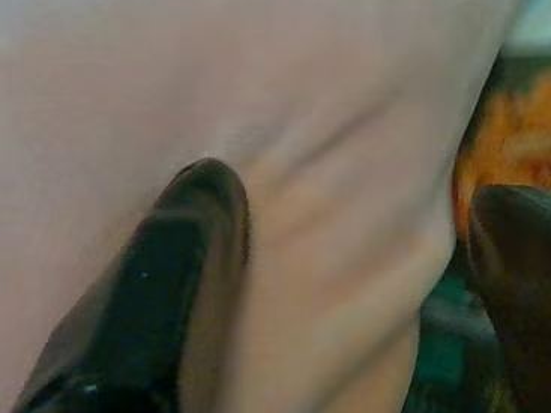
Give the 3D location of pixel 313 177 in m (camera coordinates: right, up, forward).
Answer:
(0.008, 0.006, 0.122)

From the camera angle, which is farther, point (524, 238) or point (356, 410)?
point (356, 410)

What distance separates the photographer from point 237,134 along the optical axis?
11.9 cm

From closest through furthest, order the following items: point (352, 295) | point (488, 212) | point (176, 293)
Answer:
1. point (176, 293)
2. point (488, 212)
3. point (352, 295)

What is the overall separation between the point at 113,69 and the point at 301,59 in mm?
38

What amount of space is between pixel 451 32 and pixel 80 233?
9.7 cm

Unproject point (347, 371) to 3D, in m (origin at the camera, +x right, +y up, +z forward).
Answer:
(0.013, -0.030, 0.113)

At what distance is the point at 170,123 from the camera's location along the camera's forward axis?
0.373 feet

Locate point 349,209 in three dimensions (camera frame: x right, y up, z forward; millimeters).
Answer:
(15, 0, 122)

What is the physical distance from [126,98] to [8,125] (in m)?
0.020

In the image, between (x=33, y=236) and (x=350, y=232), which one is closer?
(x=33, y=236)

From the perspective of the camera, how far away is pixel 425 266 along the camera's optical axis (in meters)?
0.130

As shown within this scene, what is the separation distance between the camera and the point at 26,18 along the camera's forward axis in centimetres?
10.3

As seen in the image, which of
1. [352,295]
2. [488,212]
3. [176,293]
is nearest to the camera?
[176,293]

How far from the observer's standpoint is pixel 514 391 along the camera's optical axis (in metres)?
0.090

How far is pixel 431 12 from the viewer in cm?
14.1

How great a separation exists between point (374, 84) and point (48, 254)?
0.072 metres

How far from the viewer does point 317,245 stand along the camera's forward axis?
0.118m

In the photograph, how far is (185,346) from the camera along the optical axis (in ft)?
0.217

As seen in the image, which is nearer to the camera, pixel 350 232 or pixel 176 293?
pixel 176 293

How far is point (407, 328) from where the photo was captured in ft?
0.411

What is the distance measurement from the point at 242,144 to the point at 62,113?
0.033 metres

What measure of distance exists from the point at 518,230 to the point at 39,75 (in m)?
0.079
